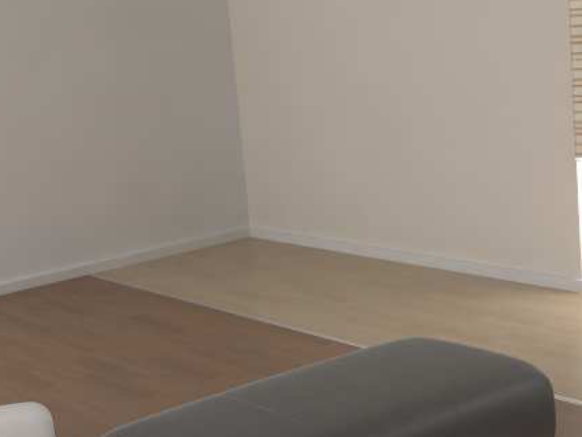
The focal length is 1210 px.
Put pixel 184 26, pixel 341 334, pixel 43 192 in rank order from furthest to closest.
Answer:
pixel 184 26 → pixel 43 192 → pixel 341 334

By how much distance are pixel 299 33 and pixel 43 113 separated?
1.58m

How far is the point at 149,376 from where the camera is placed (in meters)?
5.14

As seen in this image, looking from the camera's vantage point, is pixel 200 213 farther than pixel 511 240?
Yes

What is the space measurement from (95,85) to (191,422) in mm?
4075

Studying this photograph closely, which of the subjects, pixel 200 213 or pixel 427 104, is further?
pixel 200 213

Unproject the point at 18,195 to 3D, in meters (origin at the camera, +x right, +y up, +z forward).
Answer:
(-1.58, 0.14, 6.97)

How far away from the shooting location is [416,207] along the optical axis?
671 cm

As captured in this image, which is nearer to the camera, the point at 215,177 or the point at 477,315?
the point at 477,315

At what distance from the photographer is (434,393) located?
141 inches

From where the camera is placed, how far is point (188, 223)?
7.71 m

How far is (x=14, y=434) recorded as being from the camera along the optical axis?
2749mm

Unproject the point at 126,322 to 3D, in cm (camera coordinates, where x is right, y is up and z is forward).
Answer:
(-83, -52, 606)

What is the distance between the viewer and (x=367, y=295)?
6191 mm

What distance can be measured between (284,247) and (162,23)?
157 centimetres

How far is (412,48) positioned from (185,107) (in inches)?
68.0

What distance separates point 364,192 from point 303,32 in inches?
40.4

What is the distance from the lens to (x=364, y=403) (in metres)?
3.53

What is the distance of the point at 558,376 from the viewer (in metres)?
4.71

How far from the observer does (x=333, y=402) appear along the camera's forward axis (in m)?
3.55

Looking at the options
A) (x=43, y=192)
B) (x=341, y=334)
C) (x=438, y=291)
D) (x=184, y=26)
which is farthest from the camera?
(x=184, y=26)

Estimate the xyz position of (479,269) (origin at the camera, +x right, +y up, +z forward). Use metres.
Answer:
(0.98, -0.26, 6.39)

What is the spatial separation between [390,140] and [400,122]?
13cm
